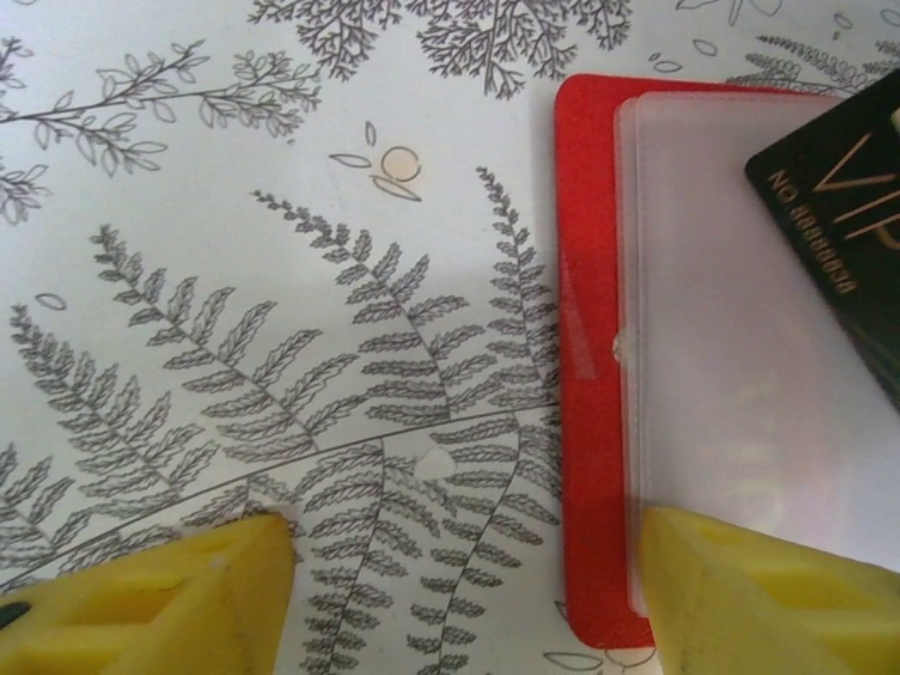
In the wrist camera, up or down from the end effector centerline, how far is the red card? I need it in cm. A rough figure will do.
Answer: down by 2 cm
Find the distance between the red card and the camera.
(a) 5 cm
(b) 10 cm
(c) 20 cm
Answer: (b)
Does the end effector need a leftward or rightward shift to align with the red card?
(a) left
(b) right
Answer: (b)
